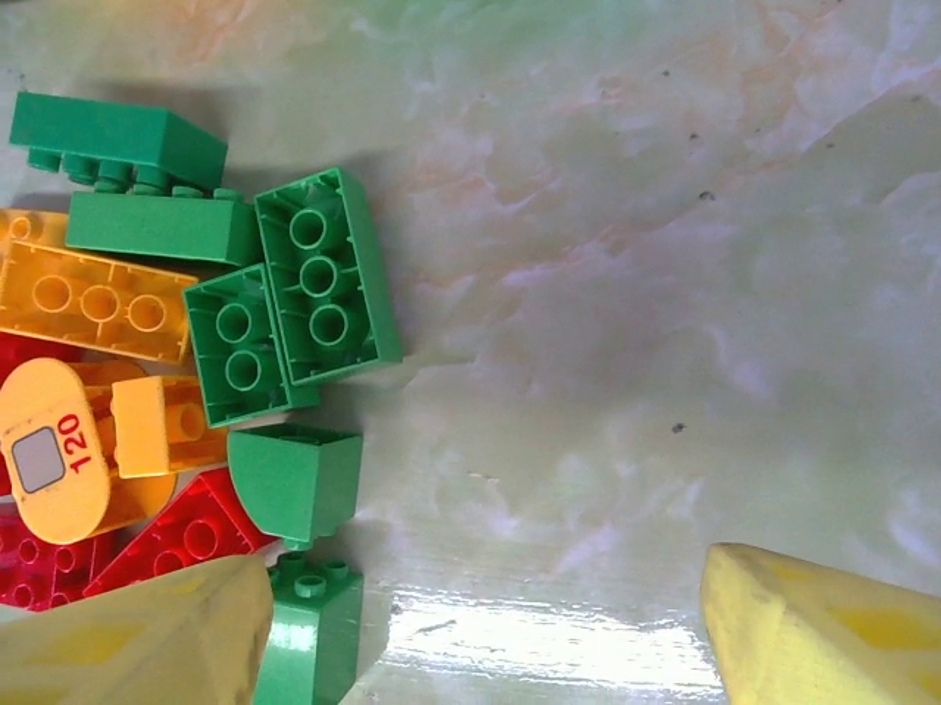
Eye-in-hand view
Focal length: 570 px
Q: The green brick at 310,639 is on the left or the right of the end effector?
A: left
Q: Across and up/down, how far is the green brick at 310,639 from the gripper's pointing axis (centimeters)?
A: left by 4.9, down by 7.3
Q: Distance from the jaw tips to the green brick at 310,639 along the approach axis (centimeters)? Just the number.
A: 4.6
